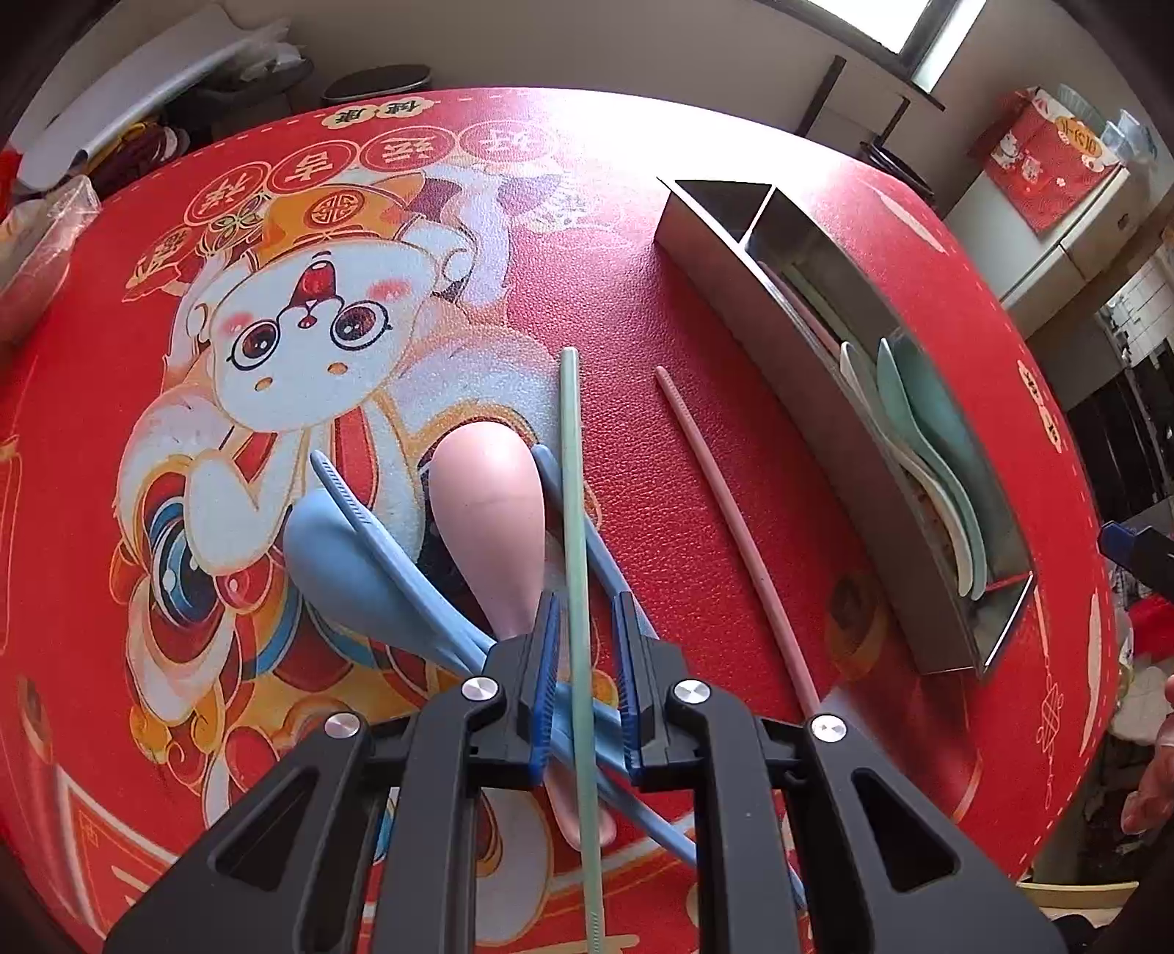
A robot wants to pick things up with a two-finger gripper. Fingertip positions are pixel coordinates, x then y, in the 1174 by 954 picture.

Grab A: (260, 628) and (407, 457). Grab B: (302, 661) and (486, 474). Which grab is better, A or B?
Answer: A

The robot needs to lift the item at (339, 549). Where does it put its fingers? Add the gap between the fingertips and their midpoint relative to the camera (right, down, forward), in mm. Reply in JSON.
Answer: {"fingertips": [[286, 503], [478, 680]], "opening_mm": 87, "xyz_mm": [-66, 31, 127]}

